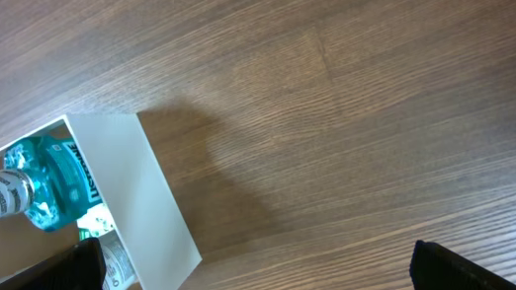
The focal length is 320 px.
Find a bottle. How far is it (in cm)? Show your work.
Location: (43, 187)
Opposite edges: (4, 159), (38, 227)
Size in the image = sqrt((38 - 4)^2 + (227 - 159)^2) = 76 px
Physical size: about 5.7 cm
Distance from the camera = focal length * physical size / size in the image = 320 * 5.7 / 76 = 24.0 cm
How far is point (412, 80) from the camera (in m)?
0.310
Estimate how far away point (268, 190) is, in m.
0.345
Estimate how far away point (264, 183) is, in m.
0.345
